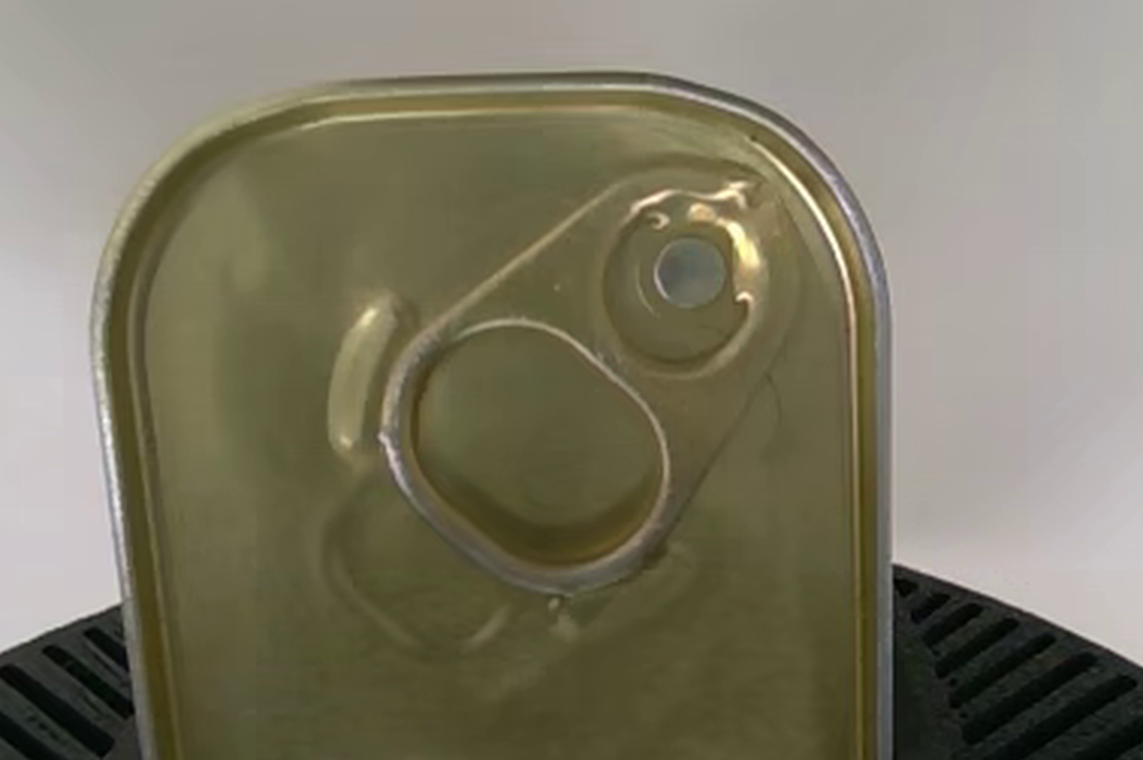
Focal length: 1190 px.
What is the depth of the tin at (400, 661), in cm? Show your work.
True span: about 5.3 cm
Edges: (134, 661), (876, 661)
Span in pixels = 876 - 134 = 742 px
Distance from the camera = focal length * true span / span in pixels = 1190 * 5.3 / 742 = 8.5 cm
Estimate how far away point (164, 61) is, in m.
0.20
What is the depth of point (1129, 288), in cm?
20.9
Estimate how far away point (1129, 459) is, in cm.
21.3
